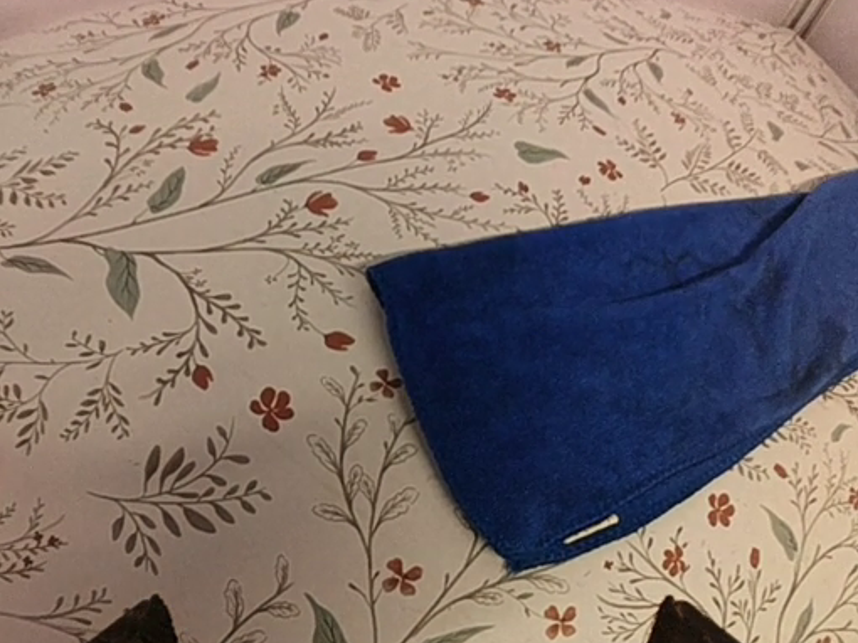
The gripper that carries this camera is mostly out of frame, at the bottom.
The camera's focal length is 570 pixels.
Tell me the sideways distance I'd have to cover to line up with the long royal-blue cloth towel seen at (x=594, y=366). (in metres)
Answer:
right: 0.078 metres
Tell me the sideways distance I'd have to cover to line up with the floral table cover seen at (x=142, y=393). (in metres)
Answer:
left: 0.106 metres
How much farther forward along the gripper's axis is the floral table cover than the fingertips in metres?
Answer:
0.117 metres
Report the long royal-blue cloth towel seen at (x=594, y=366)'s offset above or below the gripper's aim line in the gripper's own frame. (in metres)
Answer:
down: 0.022 metres
